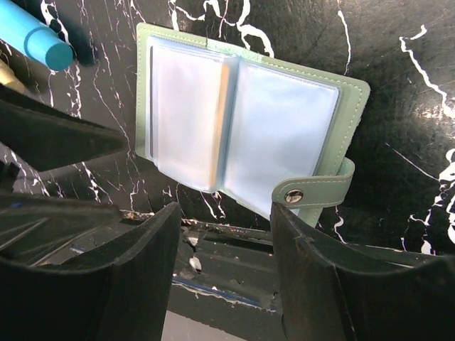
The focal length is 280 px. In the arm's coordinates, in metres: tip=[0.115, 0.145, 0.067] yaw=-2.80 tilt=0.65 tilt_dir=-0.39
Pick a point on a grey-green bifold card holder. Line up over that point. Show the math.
Grey-green bifold card holder: pixel (245, 124)
Spot straight below the gripper: (258, 177)
Offset right in the picture ≈ -0.011 m
Offset up in the picture ≈ 0.034 m
Picture right, in the arm's axes = (cos(yaw), sin(yaw)) = (cos(-2.80), sin(-2.80)) = (-0.942, -0.335)
Picture up, in the arm's axes = (-sin(yaw), cos(yaw)) = (0.335, -0.942)
Move = offset right × picture right + offset up × picture up = -0.011 × (-0.942, -0.335) + 0.034 × (0.335, -0.942) = (0.022, -0.028) m
Target = tip + move = (0.115, 0.145) + (0.022, -0.028) = (0.137, 0.117) m
Length of the move = √(0.022² + (-0.028)²) = 0.036 m
Lined up already (within 0.02 m)? 0.036 ≥ 0.02, so no
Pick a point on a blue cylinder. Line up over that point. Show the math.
Blue cylinder: pixel (23, 31)
Spot straight below the gripper: (258, 177)
Offset right in the picture ≈ -0.198 m
Offset up in the picture ≈ 0.088 m
Picture right, in the arm's axes = (cos(yaw), sin(yaw)) = (cos(-2.80), sin(-2.80)) = (-0.942, -0.335)
Picture up, in the arm's axes = (-sin(yaw), cos(yaw)) = (0.335, -0.942)
Move = offset right × picture right + offset up × picture up = -0.198 × (-0.942, -0.335) + 0.088 × (0.335, -0.942) = (0.216, -0.017) m
Target = tip + move = (0.115, 0.145) + (0.216, -0.017) = (0.331, 0.128) m
Length of the move = √(0.216² + (-0.017)²) = 0.217 m
Lined up already (within 0.02 m)? 0.217 ≥ 0.02, so no
